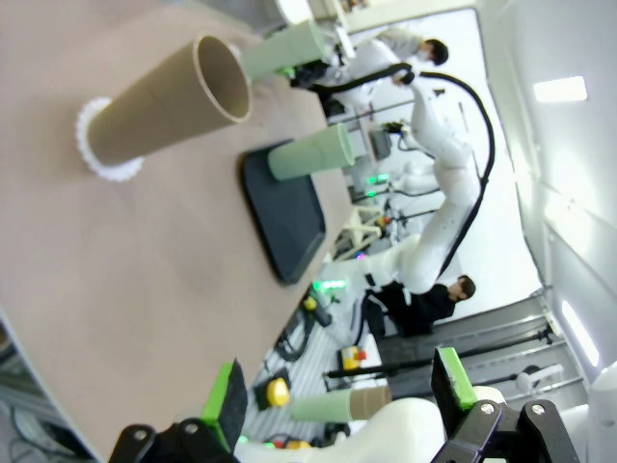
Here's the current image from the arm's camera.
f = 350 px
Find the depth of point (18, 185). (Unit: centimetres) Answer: Around 22.1 cm.
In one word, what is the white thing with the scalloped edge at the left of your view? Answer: Coaster
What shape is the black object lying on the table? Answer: Rectangular with rounded corners
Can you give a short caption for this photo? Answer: Tan and green cups on a table in a robotics workspace, with white robot arms and people in the background.
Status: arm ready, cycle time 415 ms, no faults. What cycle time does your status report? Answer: My status reports a cycle time of 415 ms.
